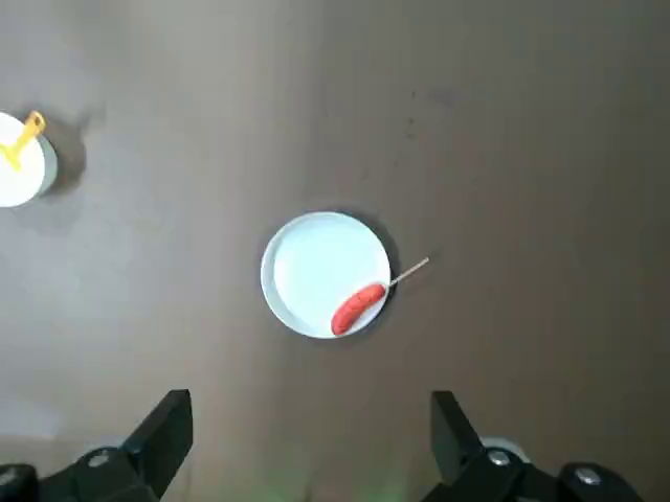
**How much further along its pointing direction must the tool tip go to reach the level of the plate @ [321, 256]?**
Estimated 43.3 cm.

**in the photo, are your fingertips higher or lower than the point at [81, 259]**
The fingertips are lower in the photo.

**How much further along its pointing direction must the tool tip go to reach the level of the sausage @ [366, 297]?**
Estimated 41.2 cm.

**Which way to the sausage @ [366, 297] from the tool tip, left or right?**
Easy: right.

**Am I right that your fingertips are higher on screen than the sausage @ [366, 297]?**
No.

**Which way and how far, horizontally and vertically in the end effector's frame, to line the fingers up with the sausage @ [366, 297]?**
It's 5.0 cm to the right and 5.6 cm down.

